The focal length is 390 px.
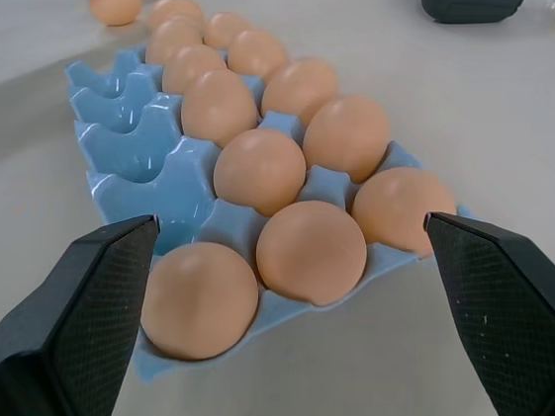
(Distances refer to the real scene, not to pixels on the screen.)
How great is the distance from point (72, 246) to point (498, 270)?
2.96 inches

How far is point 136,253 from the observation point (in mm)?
82

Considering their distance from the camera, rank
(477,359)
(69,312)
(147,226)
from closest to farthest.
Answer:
(69,312), (477,359), (147,226)

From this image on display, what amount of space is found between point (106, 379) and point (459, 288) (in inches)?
2.74

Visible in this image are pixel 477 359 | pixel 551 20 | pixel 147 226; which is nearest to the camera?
pixel 477 359

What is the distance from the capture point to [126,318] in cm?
7.4

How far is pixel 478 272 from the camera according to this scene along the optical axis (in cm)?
7.4

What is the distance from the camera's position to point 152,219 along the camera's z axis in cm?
11.0

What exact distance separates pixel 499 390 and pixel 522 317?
0.016 metres

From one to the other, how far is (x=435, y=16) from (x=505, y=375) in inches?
9.65

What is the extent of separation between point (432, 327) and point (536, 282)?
3.1 centimetres

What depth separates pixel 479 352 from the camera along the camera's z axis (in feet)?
0.241

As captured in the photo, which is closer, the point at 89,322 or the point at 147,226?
the point at 89,322

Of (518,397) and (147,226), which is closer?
(518,397)

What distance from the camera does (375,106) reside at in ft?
0.392

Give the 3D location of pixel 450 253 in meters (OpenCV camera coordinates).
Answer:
(0.039, 0.010, 0.087)

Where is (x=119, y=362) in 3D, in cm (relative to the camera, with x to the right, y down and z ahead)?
(-2.9, 2.8, 7.1)

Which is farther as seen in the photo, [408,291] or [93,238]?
[408,291]

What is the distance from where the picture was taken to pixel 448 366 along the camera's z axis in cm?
8.0

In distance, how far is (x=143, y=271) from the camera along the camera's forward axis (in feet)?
0.295

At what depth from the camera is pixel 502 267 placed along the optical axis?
0.067 m

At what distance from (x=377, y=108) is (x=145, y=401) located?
0.323 feet

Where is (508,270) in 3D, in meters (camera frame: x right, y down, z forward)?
(0.038, 0.010, 0.065)
